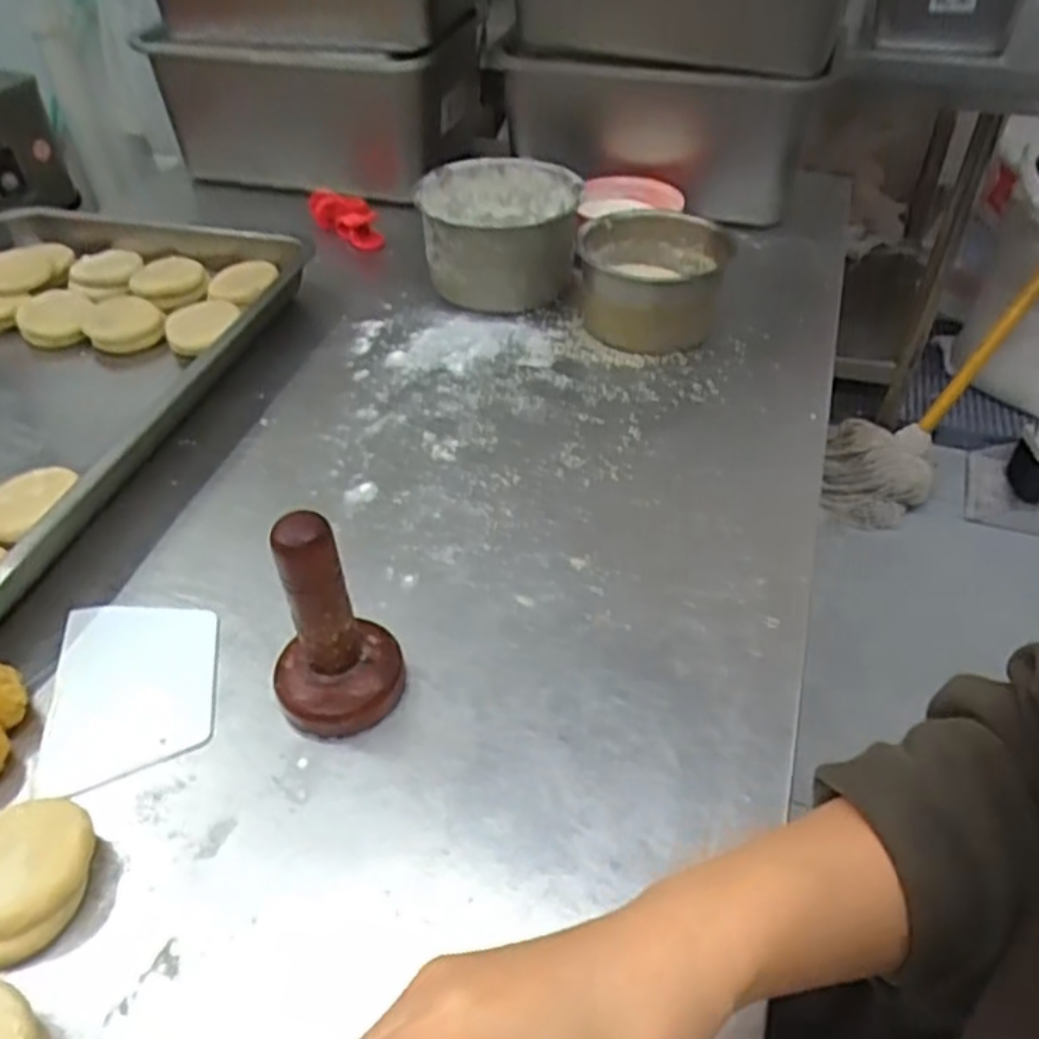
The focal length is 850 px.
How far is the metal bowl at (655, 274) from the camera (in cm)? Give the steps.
Edges: (577, 253), (734, 253)
True span ≈ 14.0 cm
Span in pixels = 734 − 577 = 157 px
Distance = focal length × true span ÷ span in pixels = 850 × 14.0 ÷ 157 = 75.8 cm
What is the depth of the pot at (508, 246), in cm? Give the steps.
Edges: (414, 200), (580, 200)
True span ≈ 15.7 cm
Span in pixels = 580 − 414 = 166 px
Distance = focal length × true span ÷ span in pixels = 850 × 15.7 ÷ 166 = 80.4 cm
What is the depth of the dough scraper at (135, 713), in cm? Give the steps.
Edges: (102, 605), (101, 786)
True span ≈ 10.2 cm
Span in pixels = √((102 − 101)² + (786 − 605)²) = 181 px
Distance = focal length × true span ÷ span in pixels = 850 × 10.2 ÷ 181 = 47.9 cm
